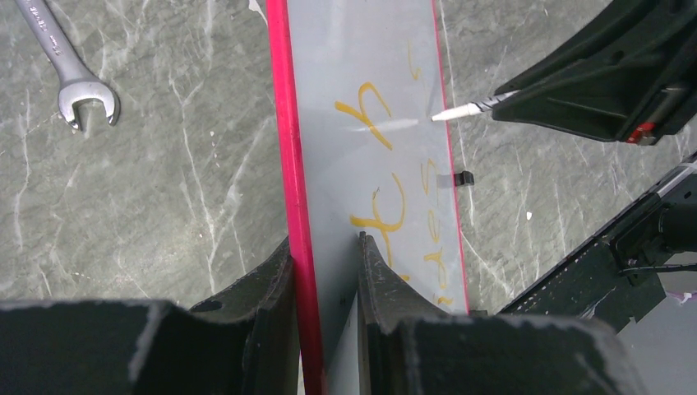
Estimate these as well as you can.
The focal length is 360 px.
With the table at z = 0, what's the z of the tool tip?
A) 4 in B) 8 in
B)
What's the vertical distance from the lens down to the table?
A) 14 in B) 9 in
A)
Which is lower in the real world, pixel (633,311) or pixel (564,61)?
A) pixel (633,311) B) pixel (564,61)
A)
